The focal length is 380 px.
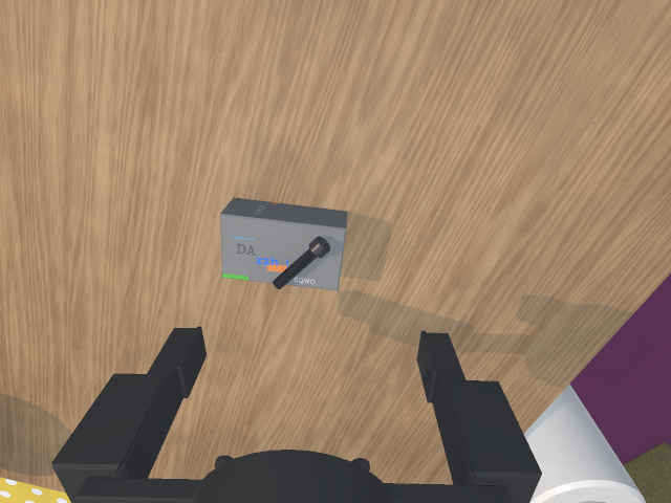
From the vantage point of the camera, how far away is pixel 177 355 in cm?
14.7

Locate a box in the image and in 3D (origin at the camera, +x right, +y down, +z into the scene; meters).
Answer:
(280, 242), at (-0.027, -0.004, 0.189)

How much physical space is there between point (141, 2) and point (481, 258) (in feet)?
0.676

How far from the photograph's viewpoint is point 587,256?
21.3cm

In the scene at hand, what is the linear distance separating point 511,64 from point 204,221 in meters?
0.170

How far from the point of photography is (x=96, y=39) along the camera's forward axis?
0.569ft

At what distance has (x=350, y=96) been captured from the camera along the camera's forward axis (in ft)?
0.590

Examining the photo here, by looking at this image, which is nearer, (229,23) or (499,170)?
(229,23)

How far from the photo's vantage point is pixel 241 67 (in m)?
0.176

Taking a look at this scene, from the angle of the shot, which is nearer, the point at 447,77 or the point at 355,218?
the point at 447,77

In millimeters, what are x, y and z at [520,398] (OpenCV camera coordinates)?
(127, 101, 264)

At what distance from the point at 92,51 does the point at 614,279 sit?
0.963 feet

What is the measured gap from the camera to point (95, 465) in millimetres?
108

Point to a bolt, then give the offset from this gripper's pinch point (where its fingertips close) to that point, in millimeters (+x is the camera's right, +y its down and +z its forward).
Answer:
(303, 261), offset (-5, -35, 18)

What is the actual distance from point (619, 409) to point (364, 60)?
6.199 feet

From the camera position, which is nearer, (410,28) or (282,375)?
(410,28)

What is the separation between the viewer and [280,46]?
0.172 meters

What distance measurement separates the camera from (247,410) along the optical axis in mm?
281

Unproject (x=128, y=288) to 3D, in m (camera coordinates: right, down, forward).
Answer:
(-0.127, 0.023, 0.236)
